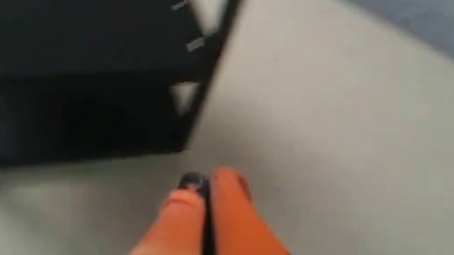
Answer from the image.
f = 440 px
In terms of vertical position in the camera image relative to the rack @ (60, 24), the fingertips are further down.
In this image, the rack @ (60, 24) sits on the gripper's left.
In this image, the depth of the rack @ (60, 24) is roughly 33.6 cm.
